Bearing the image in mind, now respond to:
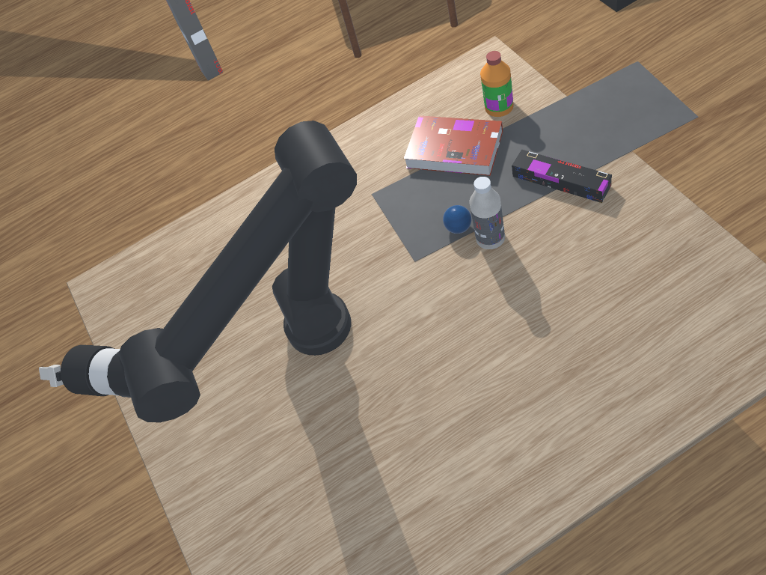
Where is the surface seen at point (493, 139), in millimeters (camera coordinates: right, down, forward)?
(232, -311, 1721)

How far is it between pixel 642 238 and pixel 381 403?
585 mm

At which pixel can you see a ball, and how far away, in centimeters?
[457,219], 160.0 centimeters

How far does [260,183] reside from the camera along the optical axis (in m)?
1.83

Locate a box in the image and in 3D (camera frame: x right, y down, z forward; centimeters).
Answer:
(562, 176), at (35.6, -22.1, 162.6)

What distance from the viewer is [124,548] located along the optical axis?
7.152ft

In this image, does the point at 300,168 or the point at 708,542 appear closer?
the point at 300,168

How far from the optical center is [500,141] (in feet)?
5.76

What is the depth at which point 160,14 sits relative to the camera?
11.460 feet

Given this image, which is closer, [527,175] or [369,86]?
[527,175]

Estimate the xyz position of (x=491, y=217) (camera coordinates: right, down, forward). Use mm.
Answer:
(202, -131, 1527)

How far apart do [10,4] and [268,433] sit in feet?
10.36

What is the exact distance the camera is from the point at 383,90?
295.6cm

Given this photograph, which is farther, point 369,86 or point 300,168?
point 369,86

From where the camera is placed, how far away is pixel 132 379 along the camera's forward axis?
1200mm

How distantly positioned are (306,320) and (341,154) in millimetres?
351

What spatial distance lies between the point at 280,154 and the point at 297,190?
8.0 cm

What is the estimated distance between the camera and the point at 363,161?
180.7 cm

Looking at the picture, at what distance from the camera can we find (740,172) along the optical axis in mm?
2450
